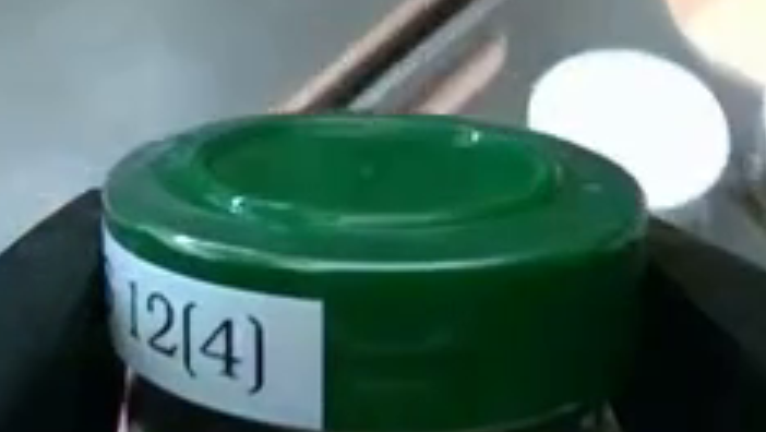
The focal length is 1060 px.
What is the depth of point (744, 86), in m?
0.322
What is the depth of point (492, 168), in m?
0.094
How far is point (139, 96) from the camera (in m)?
1.546
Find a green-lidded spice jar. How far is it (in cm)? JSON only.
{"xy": [381, 263], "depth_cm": 7.3}
